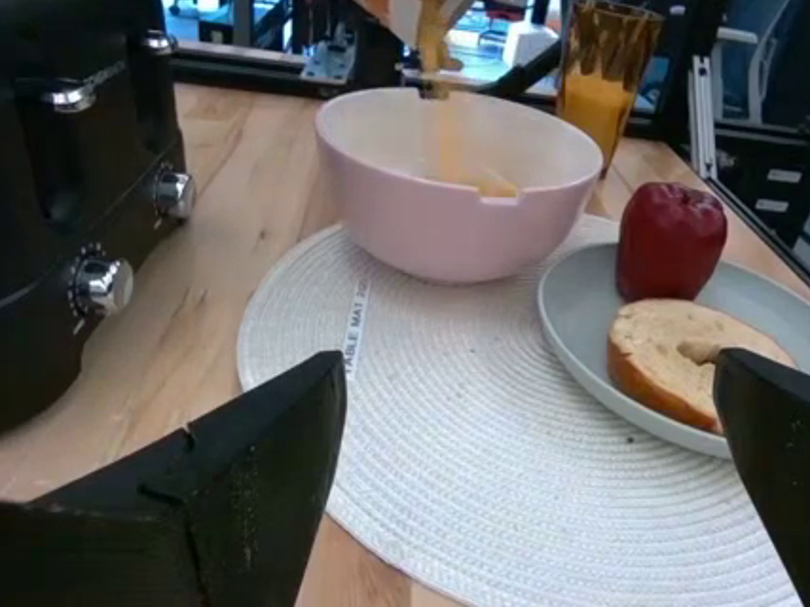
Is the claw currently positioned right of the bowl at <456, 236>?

Yes.

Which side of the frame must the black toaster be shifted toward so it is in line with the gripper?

Right.

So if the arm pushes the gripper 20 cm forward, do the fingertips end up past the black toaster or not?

Yes.

